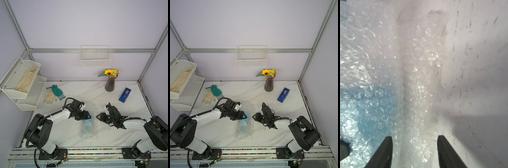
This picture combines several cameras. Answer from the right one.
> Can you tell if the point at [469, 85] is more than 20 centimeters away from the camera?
no
